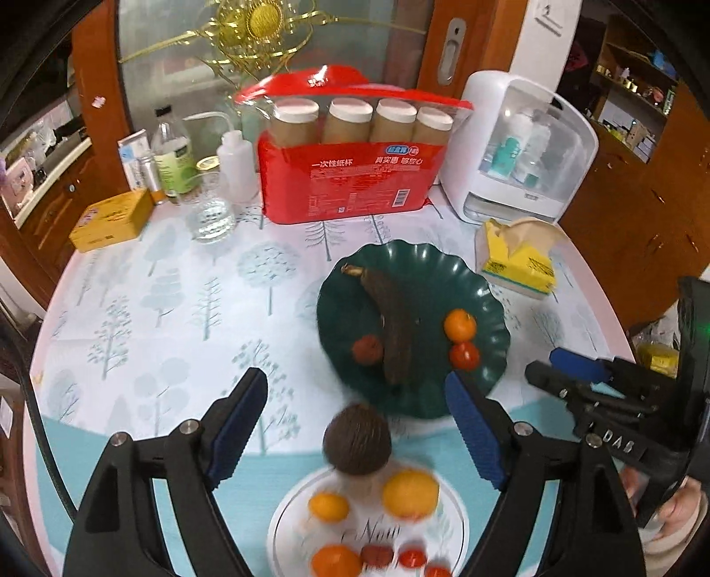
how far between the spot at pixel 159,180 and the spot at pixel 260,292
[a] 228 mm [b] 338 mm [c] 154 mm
[b] 338 mm
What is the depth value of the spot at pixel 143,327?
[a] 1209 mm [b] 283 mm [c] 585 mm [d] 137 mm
[b] 283 mm
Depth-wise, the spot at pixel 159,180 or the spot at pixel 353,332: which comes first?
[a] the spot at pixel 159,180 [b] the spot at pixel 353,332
[b] the spot at pixel 353,332
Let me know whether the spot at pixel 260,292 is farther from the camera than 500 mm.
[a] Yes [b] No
[b] No
